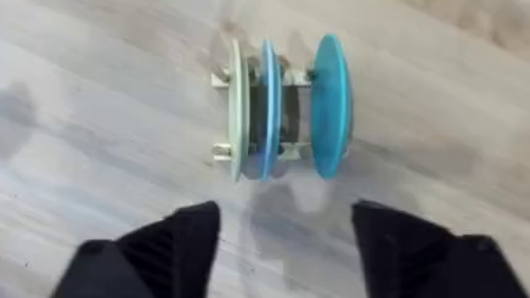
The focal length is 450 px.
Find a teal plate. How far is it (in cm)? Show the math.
Position in the image: (331, 105)
Endpoints: (331, 34), (331, 176)
Span in pixels = 176 - 34 = 142 px
Actual span: about 10.6 cm
Depth = focal length * actual span / span in pixels = 450 * 10.6 / 142 = 33.6 cm
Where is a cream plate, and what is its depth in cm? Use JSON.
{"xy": [237, 108], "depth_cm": 31.9}
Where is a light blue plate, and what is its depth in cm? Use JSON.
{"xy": [272, 108], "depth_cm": 29.9}
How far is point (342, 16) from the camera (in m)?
0.42
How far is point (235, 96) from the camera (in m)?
0.33
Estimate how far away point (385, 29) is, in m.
0.42
